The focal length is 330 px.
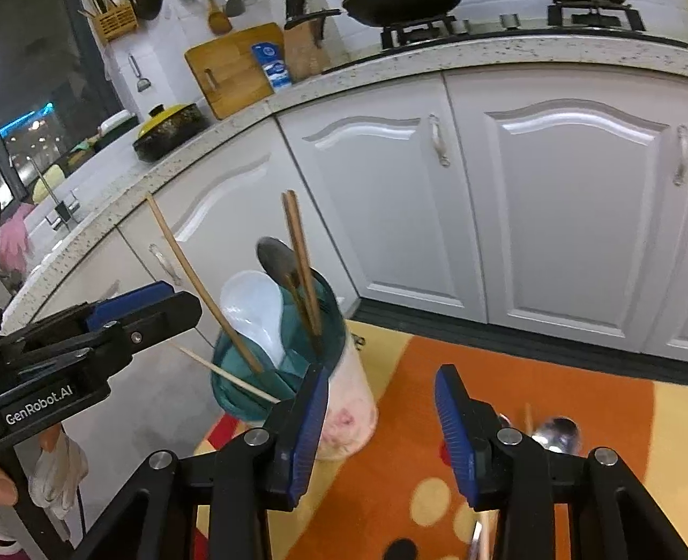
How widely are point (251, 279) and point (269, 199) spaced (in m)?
0.57

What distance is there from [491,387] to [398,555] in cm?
17.0

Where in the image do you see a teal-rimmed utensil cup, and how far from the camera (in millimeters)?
[288, 371], 264 millimeters

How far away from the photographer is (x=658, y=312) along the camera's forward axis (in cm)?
46.4

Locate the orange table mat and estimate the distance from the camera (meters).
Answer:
(399, 473), 0.242 meters

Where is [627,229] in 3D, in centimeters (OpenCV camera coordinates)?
(50.3, -9.8, 42.7)

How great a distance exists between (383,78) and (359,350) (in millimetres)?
464

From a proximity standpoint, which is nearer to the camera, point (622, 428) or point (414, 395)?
point (622, 428)

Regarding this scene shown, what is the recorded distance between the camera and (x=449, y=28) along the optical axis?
606mm

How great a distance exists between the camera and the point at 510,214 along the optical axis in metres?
0.58

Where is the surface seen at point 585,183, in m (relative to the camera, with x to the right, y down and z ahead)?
(0.405, -0.170, 0.435)

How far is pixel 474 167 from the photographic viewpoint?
0.56 metres

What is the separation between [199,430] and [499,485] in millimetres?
823

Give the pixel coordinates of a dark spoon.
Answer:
(277, 258)

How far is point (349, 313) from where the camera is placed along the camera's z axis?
111.3 cm

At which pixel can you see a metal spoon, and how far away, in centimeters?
(558, 433), 19.3 centimeters

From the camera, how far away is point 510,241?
24.61 inches

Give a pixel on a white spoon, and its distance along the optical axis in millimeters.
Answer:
(255, 317), 273 millimeters

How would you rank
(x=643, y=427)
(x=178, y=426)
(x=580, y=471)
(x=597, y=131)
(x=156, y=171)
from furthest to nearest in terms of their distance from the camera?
(x=178, y=426) > (x=156, y=171) > (x=597, y=131) > (x=643, y=427) > (x=580, y=471)

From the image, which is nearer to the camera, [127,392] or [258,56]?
[127,392]

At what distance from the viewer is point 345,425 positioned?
0.24 meters

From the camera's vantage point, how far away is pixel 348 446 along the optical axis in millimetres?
257
